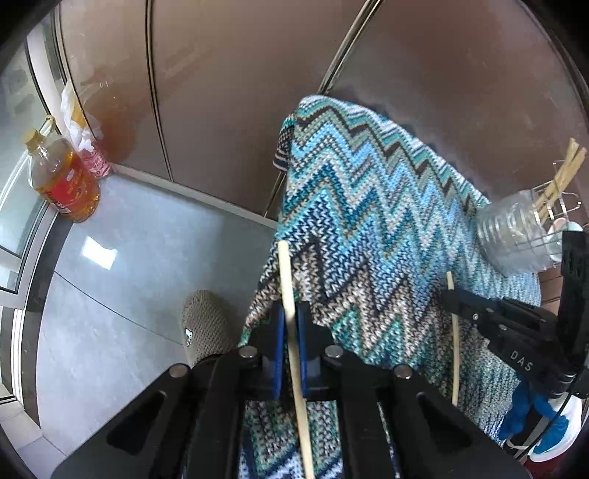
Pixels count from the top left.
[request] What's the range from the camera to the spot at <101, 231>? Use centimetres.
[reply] 49.5
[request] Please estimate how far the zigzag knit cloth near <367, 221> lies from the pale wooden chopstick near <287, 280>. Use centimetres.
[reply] 7.5
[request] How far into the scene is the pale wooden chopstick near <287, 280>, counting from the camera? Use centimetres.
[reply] 11.8
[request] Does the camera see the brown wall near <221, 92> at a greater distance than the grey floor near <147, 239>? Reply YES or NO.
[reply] NO.
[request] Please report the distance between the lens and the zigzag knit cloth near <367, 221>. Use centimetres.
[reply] 15.3
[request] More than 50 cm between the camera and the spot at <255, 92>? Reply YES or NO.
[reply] NO.
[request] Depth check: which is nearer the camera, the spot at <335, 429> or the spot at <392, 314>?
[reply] spot at <335, 429>
